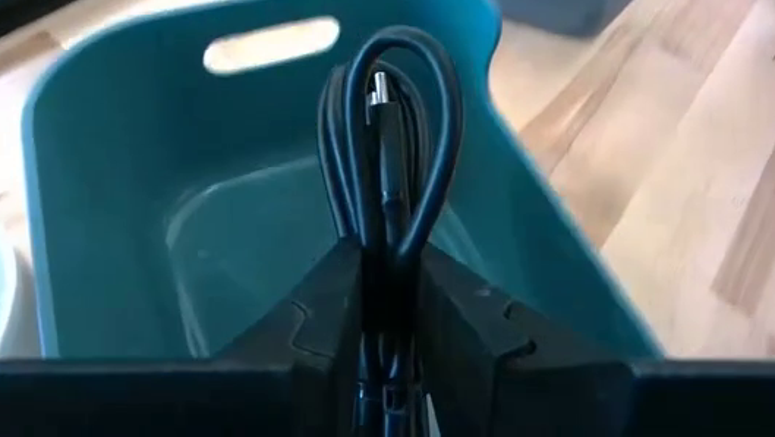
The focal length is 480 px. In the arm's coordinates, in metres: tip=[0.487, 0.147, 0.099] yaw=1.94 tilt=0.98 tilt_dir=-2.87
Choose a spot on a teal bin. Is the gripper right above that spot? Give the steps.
Teal bin: pixel (106, 204)
Spot straight below the gripper: (386, 261)
Gap right in the picture ≈ -0.076 m
Gap up in the picture ≈ 0.025 m
Picture right, in the arm's axes = (cos(yaw), sin(yaw)) = (cos(1.94), sin(1.94)) = (-0.361, 0.933)
Picture up, in the arm's axes = (-sin(yaw), cos(yaw)) = (-0.933, -0.361)
Move = gap right × picture right + gap up × picture up = -0.076 × (-0.361, 0.933) + 0.025 × (-0.933, -0.361) = (0.004, -0.080) m
Goal = tip + move = (0.487, 0.147) + (0.004, -0.080) = (0.491, 0.067) m
Length of the move = √(0.004² + (-0.080)²) = 0.080 m
Lined up (within 0.02 m)? 0.080 ≥ 0.02, so no
